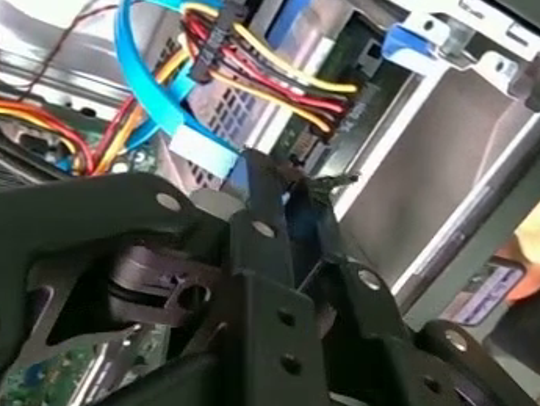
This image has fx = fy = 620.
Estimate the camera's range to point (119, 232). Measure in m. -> 0.096 m
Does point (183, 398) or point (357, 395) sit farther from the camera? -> Point (357, 395)
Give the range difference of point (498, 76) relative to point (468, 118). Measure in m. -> -0.047 m
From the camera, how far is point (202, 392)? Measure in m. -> 0.080 m
